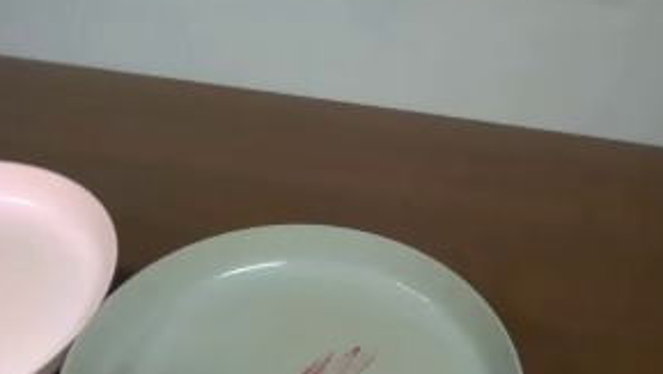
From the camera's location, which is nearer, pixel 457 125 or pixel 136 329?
pixel 136 329

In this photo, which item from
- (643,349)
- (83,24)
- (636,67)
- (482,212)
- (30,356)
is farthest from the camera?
(83,24)

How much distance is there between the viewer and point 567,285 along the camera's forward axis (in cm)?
42.6

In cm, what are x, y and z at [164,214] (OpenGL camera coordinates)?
(-10.3, -1.7, -47.3)

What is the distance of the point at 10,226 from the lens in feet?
1.332

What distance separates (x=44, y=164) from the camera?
521 mm

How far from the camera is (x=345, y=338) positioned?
345mm

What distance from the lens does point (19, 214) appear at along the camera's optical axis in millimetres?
410

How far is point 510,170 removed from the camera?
55.0cm

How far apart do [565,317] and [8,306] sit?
0.282 m

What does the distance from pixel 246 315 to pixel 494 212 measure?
210 millimetres

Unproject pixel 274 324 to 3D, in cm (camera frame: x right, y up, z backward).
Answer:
(-2.6, -6.4, -35.2)

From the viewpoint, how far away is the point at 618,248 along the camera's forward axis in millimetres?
463

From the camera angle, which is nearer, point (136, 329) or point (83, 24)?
point (136, 329)

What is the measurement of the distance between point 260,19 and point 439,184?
218 mm

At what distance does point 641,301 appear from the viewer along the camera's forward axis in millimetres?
415

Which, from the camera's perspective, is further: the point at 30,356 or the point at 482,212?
the point at 482,212

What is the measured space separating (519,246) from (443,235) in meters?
0.048

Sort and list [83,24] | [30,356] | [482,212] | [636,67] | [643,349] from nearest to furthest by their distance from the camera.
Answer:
[30,356]
[643,349]
[482,212]
[636,67]
[83,24]

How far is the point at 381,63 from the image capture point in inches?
24.53

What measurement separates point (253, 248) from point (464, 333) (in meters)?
0.113

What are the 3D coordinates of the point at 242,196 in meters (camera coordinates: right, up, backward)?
(-0.057, -0.006, -0.498)

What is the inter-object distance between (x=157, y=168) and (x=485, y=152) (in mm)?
245
